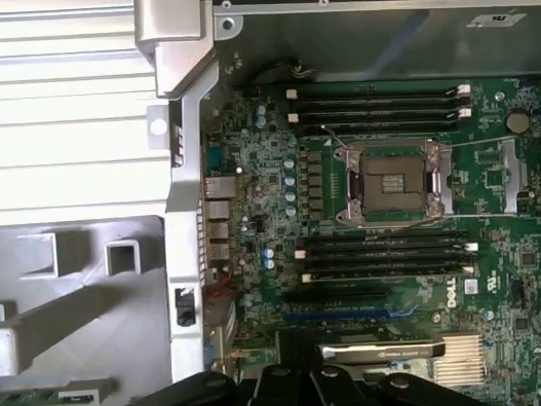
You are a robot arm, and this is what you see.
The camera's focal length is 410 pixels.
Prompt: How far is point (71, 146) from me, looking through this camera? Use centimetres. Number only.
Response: 37.3

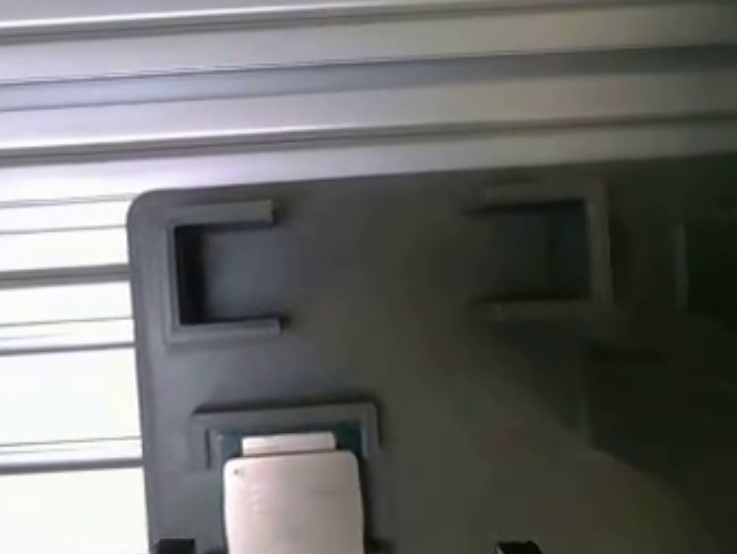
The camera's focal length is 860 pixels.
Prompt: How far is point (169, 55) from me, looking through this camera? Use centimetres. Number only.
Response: 27.5

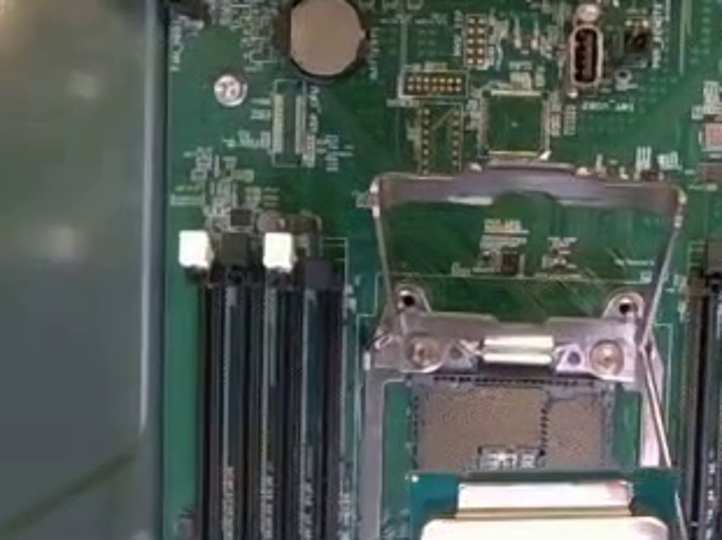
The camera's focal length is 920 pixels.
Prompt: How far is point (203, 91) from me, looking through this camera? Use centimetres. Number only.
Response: 24.3

